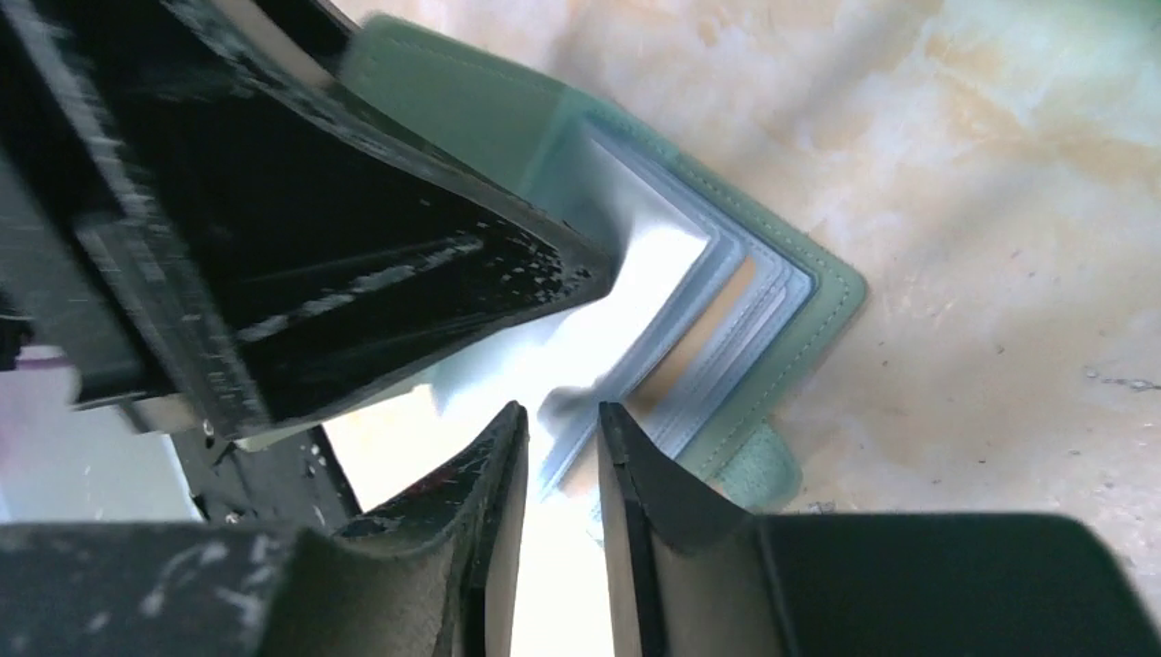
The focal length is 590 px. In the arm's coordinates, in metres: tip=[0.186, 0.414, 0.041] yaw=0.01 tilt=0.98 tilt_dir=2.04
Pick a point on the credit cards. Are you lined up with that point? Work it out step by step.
Credit cards: at (690, 349)
Where the gripper would land, going straight down: (615, 401)
Error right in the image ≈ 0.023 m
Error up in the image ≈ 0.016 m
Image right, in the arm's axes = (cos(yaw), sin(yaw)) = (cos(0.01), sin(0.01)) = (1.000, 0.010)
Image up, in the arm's axes = (-sin(yaw), cos(yaw)) = (-0.010, 1.000)
Move = error right × image right + error up × image up = 0.023 × (1.000, 0.010) + 0.016 × (-0.010, 1.000) = (0.023, 0.016) m
New position = tip + move = (0.186, 0.414) + (0.023, 0.016) = (0.209, 0.430) m
Distance to move = √(0.023² + 0.016²) = 0.028 m
Lined up (within 0.02 m)? 0.028 ≥ 0.02, so no
